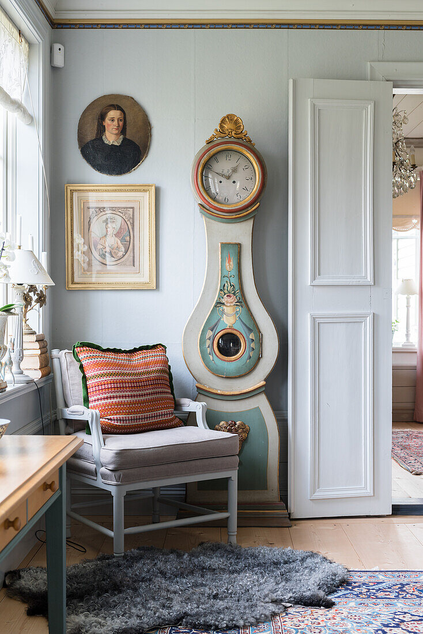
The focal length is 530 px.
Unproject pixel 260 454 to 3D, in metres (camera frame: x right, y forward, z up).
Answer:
(0.25, 2.79, -0.72)

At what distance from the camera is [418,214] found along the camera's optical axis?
18.2ft

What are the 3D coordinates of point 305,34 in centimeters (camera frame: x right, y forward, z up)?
(51, 293, 155)

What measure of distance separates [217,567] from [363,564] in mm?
636

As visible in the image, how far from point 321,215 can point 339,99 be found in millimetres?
614

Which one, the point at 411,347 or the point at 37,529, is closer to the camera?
the point at 37,529

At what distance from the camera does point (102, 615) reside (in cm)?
185

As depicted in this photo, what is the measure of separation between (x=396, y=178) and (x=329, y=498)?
91.9 inches

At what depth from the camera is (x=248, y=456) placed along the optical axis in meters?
2.79

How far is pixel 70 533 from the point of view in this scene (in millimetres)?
2578

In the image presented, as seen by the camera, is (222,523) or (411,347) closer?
(222,523)

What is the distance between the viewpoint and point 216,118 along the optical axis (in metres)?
2.93

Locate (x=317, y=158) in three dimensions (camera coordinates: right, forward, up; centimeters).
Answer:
(56, 280, 83)

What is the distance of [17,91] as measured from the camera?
2.59 metres

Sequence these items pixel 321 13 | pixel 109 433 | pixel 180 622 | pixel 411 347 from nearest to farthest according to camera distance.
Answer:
pixel 180 622, pixel 109 433, pixel 321 13, pixel 411 347

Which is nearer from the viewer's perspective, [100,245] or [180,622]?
[180,622]

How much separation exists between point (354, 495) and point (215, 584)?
42.4 inches

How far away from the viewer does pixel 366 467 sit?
2.84 meters

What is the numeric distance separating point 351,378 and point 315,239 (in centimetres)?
76

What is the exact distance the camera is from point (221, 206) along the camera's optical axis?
109 inches

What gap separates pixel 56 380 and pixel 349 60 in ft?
7.62

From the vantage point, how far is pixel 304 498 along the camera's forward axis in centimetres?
279

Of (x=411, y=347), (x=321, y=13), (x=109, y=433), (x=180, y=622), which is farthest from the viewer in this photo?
(x=411, y=347)
